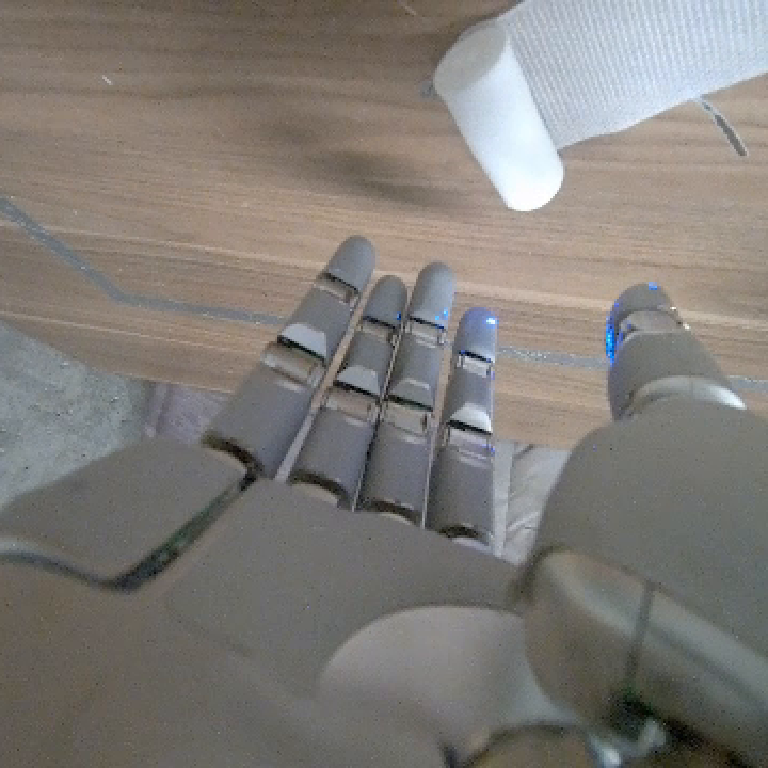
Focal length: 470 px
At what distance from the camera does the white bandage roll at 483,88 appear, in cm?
Its depth is about 14cm.
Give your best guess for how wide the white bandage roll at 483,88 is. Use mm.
It's about 23mm across.
